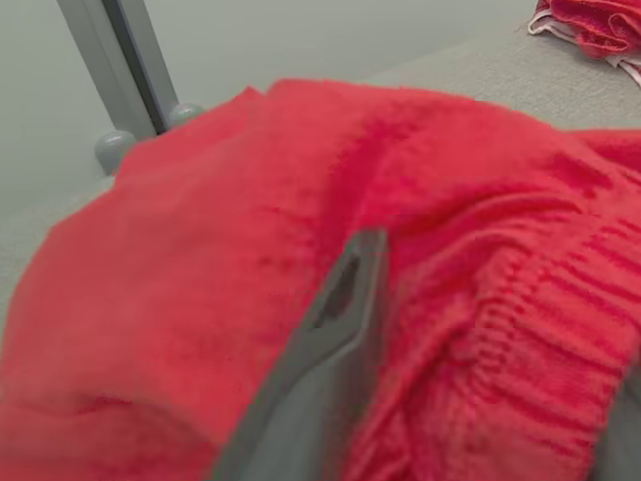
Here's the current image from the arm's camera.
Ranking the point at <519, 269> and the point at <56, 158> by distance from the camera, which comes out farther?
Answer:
The point at <56, 158>.
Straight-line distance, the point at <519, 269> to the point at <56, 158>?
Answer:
57.2 cm.
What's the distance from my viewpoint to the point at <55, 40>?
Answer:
52.8 cm.
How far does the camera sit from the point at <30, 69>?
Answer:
53.3 cm.
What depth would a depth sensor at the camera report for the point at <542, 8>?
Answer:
37.7 cm.
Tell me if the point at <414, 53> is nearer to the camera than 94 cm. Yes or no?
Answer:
Yes.
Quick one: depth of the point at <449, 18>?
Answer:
69.2 cm.
